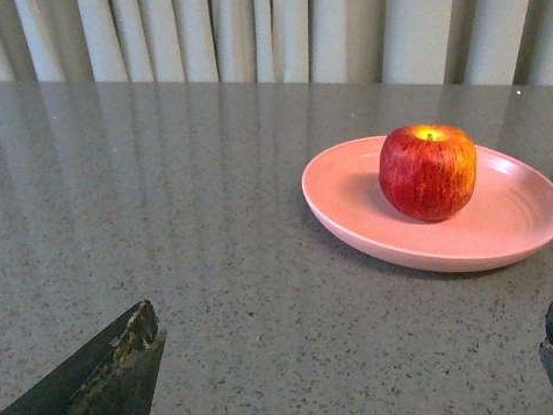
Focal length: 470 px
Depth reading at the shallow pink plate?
13.9 in
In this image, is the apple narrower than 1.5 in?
no
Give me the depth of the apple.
12.4 in
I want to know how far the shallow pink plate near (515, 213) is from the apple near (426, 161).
3.7 in
